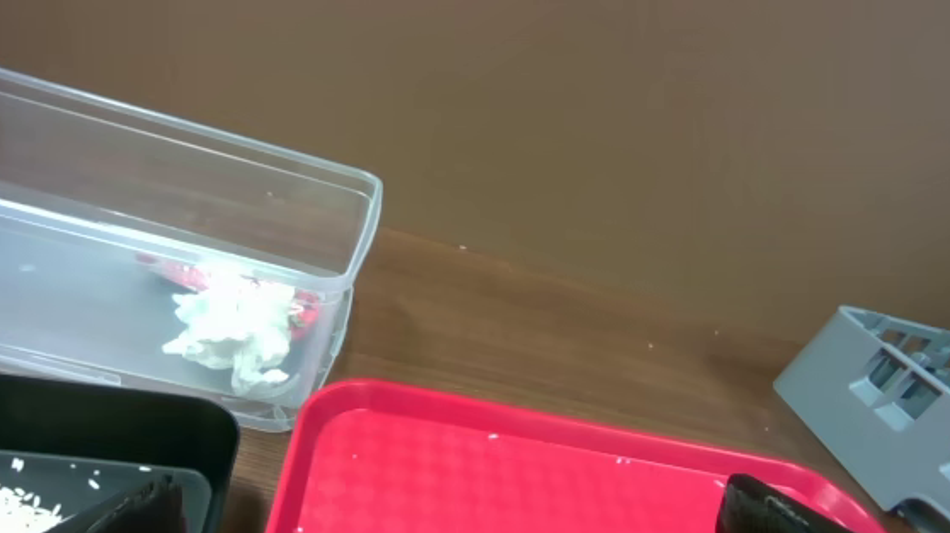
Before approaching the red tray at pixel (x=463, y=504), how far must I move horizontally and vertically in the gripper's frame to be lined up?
0.5 centimeters right, 16.7 centimeters down
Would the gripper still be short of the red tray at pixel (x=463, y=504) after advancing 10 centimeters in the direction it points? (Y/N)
Y
